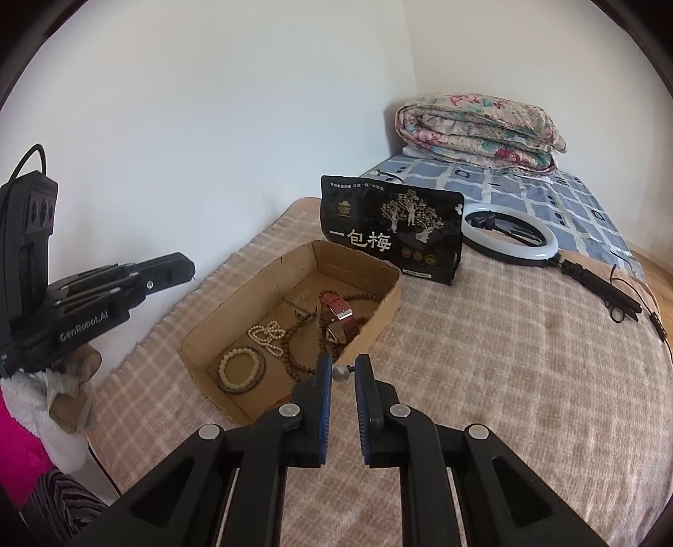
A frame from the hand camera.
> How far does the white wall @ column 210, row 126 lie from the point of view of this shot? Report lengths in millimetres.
378 mm
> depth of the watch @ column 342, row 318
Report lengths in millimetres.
281 mm
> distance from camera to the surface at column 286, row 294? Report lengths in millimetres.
399 mm
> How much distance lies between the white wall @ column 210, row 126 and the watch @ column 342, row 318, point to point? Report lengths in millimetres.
437 mm
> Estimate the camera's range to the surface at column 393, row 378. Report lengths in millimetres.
281 mm
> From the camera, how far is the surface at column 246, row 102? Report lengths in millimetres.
416 mm
